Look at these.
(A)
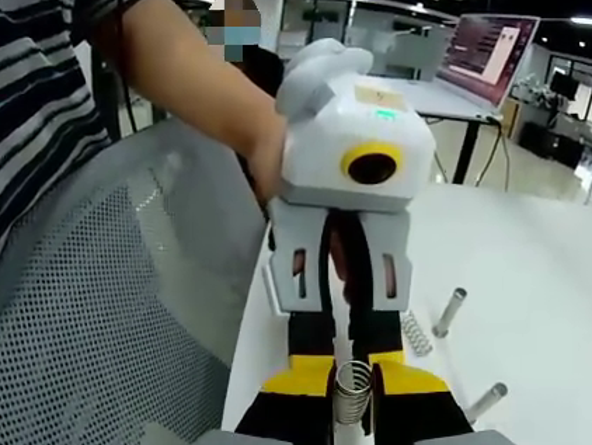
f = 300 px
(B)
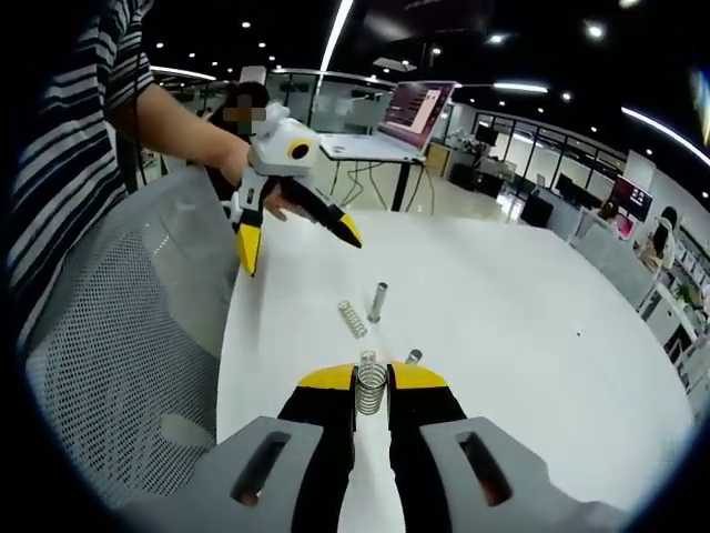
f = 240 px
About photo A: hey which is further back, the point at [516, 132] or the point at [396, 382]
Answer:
the point at [516, 132]
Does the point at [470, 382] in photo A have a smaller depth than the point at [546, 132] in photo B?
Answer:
yes
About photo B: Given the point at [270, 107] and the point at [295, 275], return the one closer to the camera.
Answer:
the point at [270, 107]
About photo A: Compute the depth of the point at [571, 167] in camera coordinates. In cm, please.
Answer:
324.6 centimeters
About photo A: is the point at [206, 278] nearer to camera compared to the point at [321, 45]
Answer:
no
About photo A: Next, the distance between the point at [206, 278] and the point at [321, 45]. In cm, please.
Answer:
23.9 centimeters
